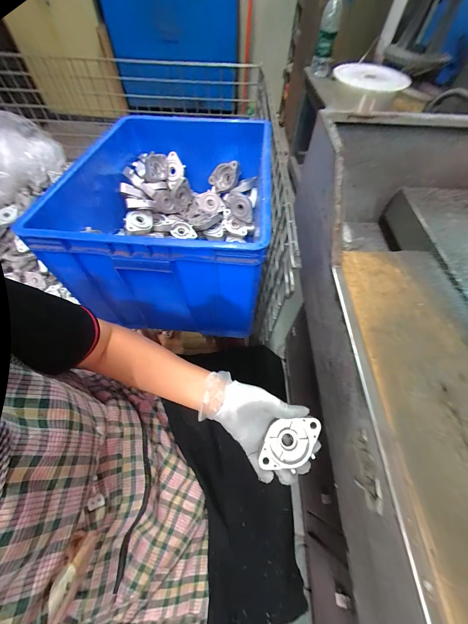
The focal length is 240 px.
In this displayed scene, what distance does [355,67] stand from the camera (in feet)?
3.40

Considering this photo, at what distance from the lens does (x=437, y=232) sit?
0.49m

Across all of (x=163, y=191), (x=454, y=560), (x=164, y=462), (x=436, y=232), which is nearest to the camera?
(x=454, y=560)

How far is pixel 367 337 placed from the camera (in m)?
0.34

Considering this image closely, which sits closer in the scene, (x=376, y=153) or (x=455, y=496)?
(x=455, y=496)

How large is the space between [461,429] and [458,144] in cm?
59.4

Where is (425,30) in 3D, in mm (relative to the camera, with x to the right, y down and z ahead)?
(956, -1404, 1191)

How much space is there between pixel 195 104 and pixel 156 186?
620 millimetres

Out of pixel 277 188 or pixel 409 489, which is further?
pixel 277 188

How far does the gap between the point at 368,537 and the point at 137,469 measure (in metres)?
0.31

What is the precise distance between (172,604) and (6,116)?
1.53 meters

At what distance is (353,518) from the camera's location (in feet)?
1.02

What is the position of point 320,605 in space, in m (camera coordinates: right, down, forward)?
(0.229, 0.779, 0.634)

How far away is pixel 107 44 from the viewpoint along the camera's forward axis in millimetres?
1805

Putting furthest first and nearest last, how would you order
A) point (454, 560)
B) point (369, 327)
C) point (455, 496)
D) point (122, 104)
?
point (122, 104)
point (369, 327)
point (455, 496)
point (454, 560)

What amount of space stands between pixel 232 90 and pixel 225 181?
22.03 inches

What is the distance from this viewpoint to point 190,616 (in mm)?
360

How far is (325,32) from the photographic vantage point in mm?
1363

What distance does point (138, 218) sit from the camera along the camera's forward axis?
2.096 feet

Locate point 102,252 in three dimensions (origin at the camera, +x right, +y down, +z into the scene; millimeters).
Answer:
(-218, -99, 397)

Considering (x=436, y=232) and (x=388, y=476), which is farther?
(x=436, y=232)

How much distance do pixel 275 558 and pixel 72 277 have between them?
648 mm

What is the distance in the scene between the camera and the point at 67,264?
427 millimetres
